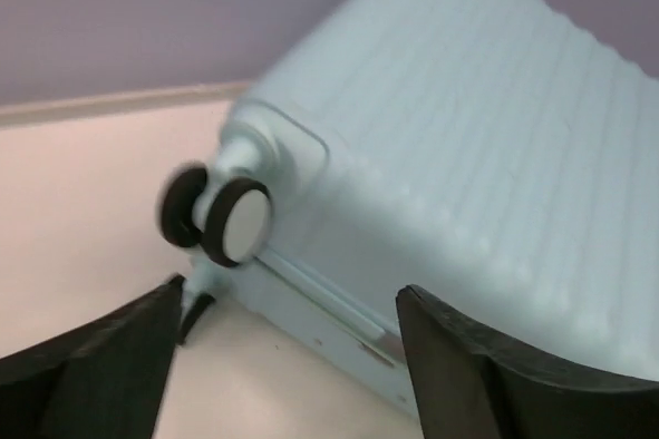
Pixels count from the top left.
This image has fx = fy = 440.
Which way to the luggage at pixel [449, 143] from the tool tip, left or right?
right
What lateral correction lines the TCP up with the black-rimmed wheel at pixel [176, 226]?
left: 73 millimeters
